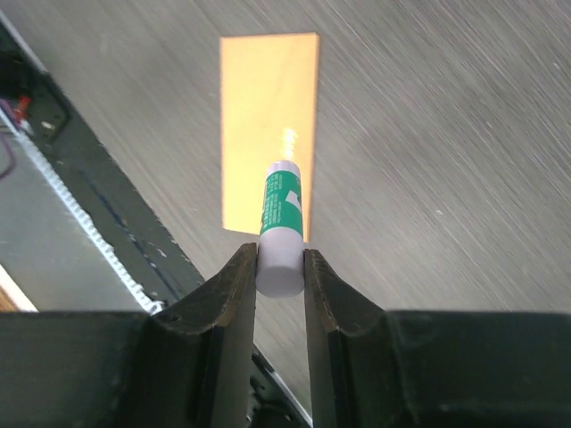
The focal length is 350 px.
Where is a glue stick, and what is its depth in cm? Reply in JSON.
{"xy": [280, 244], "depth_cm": 13.7}
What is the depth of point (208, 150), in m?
0.421
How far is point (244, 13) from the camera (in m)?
0.367
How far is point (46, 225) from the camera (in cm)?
55.4
